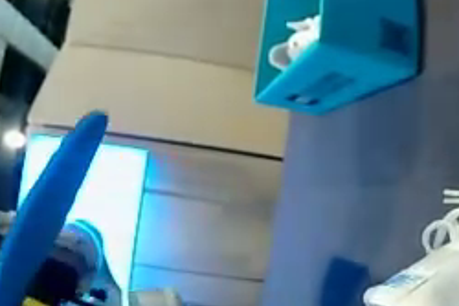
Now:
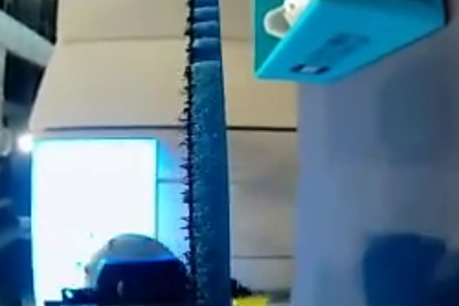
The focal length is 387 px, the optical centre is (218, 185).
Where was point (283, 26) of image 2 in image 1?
[285, 60]
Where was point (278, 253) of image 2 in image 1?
[250, 276]
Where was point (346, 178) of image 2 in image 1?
[321, 199]
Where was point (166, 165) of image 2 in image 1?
[154, 177]
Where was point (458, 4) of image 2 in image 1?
[428, 60]
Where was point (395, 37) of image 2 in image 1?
[376, 81]
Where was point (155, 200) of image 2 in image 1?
[139, 208]
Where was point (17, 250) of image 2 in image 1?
out of view
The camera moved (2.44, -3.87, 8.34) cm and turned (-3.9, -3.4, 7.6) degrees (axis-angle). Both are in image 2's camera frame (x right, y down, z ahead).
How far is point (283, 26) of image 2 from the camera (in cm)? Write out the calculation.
In image 1: (285, 60)
Lens distortion: too large to triangulate
Depth by eye ~ 56.9 cm
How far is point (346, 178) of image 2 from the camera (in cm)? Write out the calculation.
In image 1: (321, 199)
Lens distortion: small
With the camera's turn undone = (321, 199) rotated by (3.9, 3.4, -7.6) degrees = (345, 157)
Parallax in y = 157 - 178 = -21 px
Pixels from centre = 157 - 185 = -28 px
Depth = (focal length * move down - pixels from centre * move ahead) / parallax = (387 * (-3.87) - (-28) * 8.34) / (-21) = (-1497.69 - (-233.52)) / (-21) = -1264.17 / (-21) = 60.2 cm
